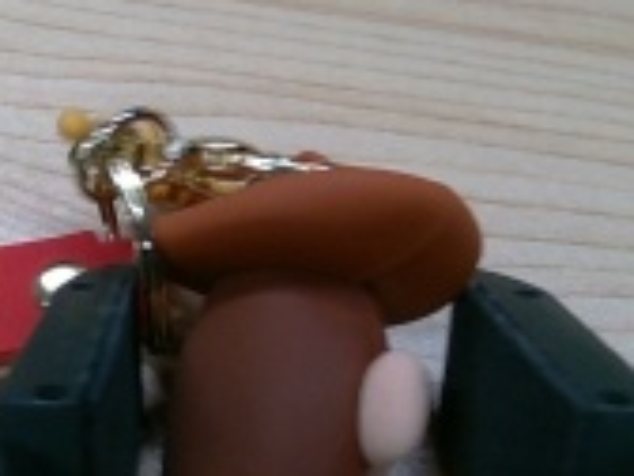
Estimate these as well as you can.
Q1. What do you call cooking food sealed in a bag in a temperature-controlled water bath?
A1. Sous vide

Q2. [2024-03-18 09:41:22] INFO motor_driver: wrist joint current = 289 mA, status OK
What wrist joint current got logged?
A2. 289 mA

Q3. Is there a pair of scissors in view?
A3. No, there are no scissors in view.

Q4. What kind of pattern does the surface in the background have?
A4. It has a pale wood grain with thin, roughly parallel lines.

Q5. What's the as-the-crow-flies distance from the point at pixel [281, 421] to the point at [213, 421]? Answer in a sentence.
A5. The point at pixel [281, 421] and the point at [213, 421] are 0.6 centimeters apart.

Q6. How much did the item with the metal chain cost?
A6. Can't tell from a photo.

